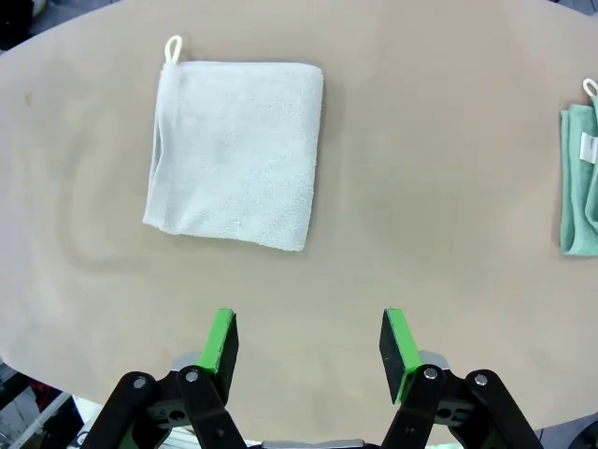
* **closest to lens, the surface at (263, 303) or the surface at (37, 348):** surface at (263, 303)
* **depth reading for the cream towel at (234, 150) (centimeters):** 34
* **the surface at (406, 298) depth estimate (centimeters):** 35
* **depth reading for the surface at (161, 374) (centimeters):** 42
